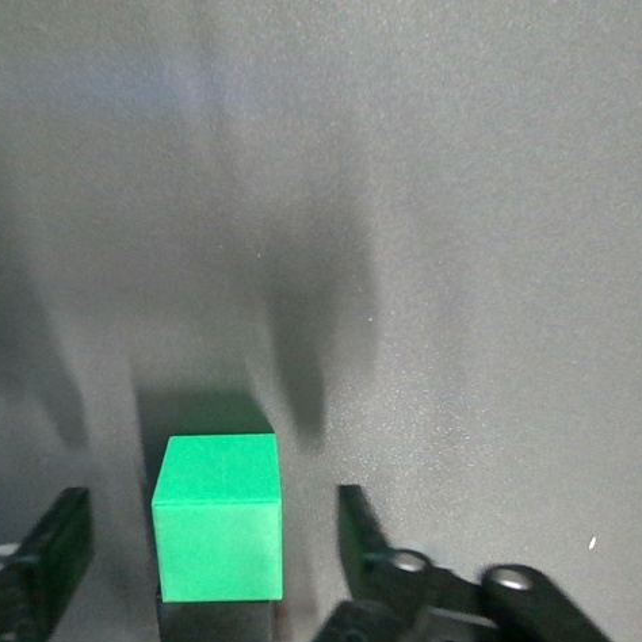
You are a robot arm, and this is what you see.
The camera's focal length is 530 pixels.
Would the black cube seen at (214,630) need to be nudged right or left to be horizontally centred in the image? Return JSON.
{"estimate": "right"}
Assess: is the green cube seen at (217,514) too wide for a finger spread of 0.05 m? Return JSON.
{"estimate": false}
with the green cube seen at (217,514) as reference, is the black cube seen at (214,630) up or down in the image
Return JSON.
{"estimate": "down"}
which way must the green cube seen at (217,514) travel sideways to end up centred in the photo? Return JSON.
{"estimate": "right"}
